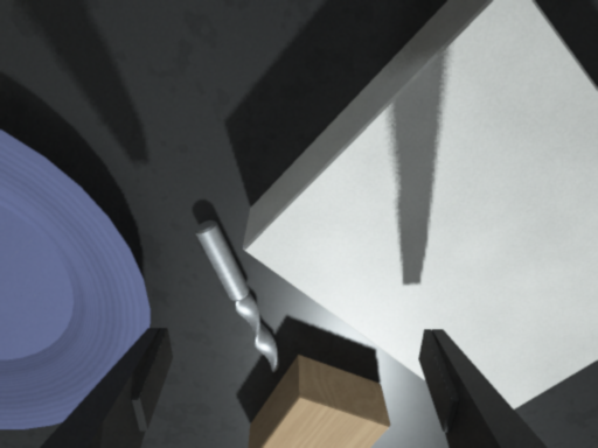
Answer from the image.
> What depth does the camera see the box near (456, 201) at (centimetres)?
12.7
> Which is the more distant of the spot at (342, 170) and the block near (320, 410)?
block near (320, 410)
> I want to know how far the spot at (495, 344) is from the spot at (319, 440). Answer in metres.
0.091
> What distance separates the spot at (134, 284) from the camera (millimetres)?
159
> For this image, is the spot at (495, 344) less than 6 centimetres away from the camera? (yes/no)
No
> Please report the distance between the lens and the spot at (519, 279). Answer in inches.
5.6
